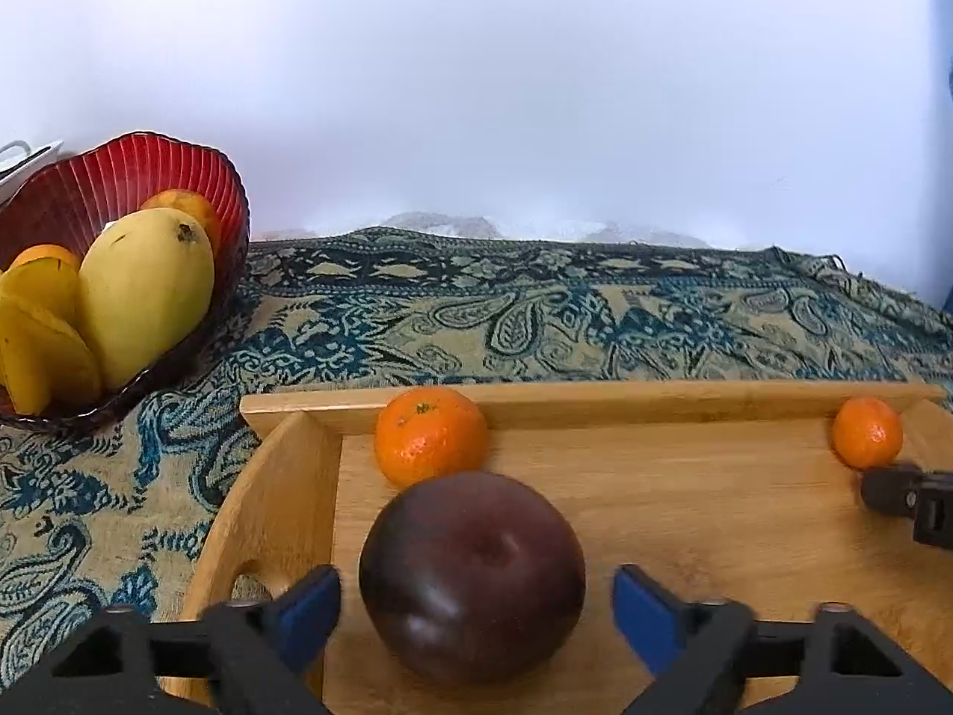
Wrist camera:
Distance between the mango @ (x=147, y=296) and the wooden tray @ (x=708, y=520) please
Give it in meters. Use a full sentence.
Taking depth into account, the mango @ (x=147, y=296) and the wooden tray @ (x=708, y=520) are 0.270m apart.

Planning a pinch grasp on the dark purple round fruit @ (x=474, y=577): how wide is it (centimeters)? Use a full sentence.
The span of the dark purple round fruit @ (x=474, y=577) from edge to edge is 6.2cm.

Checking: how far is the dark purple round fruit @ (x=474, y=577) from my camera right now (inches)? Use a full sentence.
The depth of the dark purple round fruit @ (x=474, y=577) is 5.4in.

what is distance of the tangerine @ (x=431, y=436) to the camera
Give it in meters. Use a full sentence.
In camera coordinates, the tangerine @ (x=431, y=436) has a depth of 0.192m.

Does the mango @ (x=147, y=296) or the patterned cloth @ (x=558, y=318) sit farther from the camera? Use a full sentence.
Of the pair the mango @ (x=147, y=296) and the patterned cloth @ (x=558, y=318), the one farther out is the patterned cloth.

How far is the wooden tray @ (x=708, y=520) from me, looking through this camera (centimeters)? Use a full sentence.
Along the camera's viewing axis, the wooden tray @ (x=708, y=520) is 20.5cm out.

